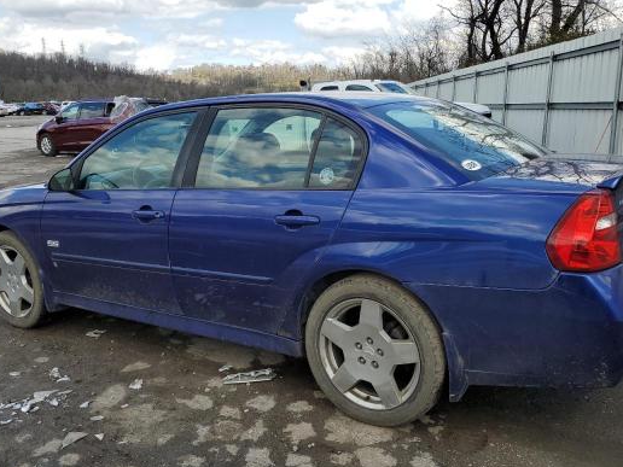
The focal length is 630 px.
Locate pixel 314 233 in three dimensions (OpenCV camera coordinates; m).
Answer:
(0.01, 0.00, 2.99)

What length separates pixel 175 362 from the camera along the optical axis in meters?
3.87

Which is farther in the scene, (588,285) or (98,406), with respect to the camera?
(98,406)

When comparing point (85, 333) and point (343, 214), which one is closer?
point (343, 214)

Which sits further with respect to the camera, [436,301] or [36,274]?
[36,274]

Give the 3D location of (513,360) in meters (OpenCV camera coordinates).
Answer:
(0.85, 0.53, 2.61)

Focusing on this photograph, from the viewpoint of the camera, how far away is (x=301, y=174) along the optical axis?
318cm

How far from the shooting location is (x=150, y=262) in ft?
11.9

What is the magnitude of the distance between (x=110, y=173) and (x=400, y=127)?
198cm

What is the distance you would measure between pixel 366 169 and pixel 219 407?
57.1 inches

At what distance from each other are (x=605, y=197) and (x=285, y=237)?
1.44 m

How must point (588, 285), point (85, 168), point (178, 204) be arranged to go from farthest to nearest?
point (85, 168), point (178, 204), point (588, 285)

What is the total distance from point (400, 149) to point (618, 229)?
101 cm

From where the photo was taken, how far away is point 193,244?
3.41 meters

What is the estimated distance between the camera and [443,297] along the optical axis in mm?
2673

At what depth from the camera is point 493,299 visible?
256 cm

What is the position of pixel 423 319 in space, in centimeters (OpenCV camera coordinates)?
(49, 38, 276)

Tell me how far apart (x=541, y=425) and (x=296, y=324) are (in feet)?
4.26

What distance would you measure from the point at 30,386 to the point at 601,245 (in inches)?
121

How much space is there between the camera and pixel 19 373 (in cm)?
380

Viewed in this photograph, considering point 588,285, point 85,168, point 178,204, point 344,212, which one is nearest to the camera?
point 588,285

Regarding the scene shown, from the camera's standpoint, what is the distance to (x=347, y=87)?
602 inches

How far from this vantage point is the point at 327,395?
10.3ft
